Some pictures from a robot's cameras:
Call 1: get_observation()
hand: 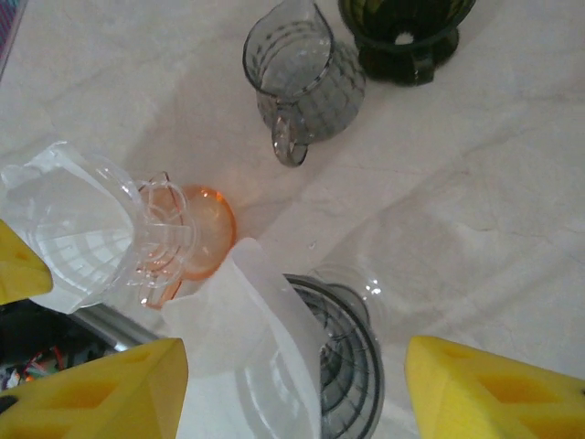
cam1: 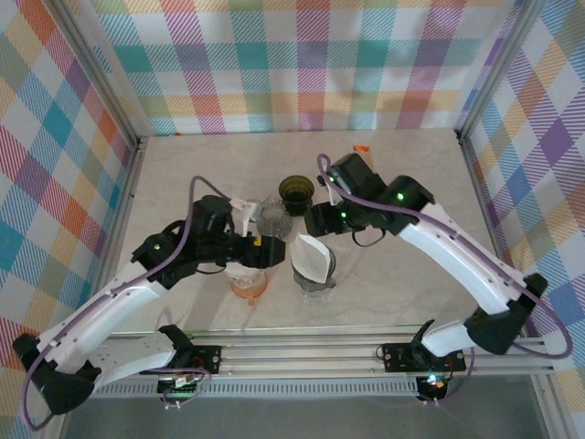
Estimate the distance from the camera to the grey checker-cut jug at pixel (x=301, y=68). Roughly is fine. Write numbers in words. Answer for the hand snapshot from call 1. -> Thirty-six centimetres.
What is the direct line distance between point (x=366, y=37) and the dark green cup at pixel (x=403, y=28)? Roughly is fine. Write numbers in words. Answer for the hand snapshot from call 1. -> Eight centimetres.
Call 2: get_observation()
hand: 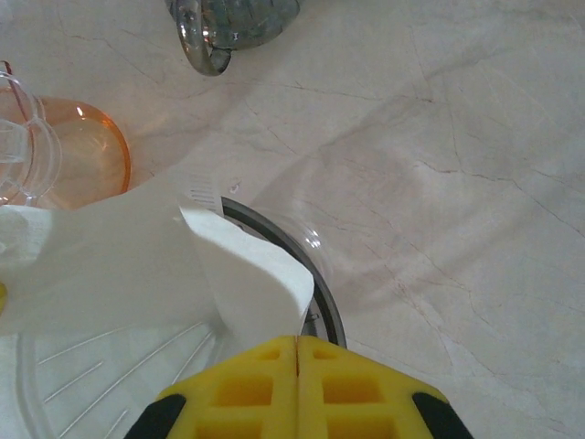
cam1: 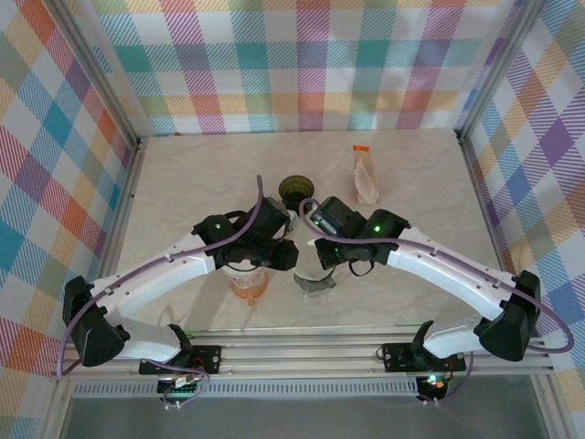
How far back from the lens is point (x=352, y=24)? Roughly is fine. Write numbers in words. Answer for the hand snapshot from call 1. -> Twenty-eight centimetres.
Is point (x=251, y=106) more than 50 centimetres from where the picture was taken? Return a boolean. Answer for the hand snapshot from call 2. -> False
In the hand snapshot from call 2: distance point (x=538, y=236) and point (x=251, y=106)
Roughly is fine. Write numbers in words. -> Twenty-three centimetres.
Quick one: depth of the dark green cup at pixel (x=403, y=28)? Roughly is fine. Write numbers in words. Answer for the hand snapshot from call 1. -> Thirty-three centimetres.
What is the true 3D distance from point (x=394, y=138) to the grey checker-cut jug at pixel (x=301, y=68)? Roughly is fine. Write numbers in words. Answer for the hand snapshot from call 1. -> Eleven centimetres.
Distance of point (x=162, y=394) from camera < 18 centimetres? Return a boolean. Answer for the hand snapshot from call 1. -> True
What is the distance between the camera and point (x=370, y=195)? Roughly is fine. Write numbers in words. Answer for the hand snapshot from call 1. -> Thirty-five centimetres.
